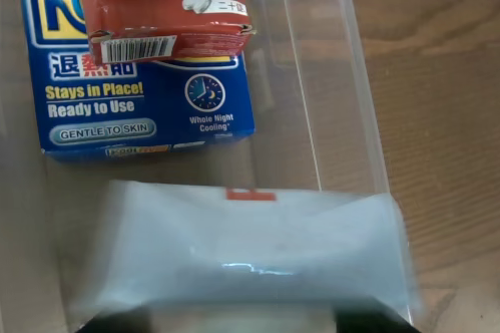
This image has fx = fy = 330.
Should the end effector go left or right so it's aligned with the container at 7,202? left
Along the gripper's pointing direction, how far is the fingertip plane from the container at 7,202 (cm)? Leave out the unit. 7
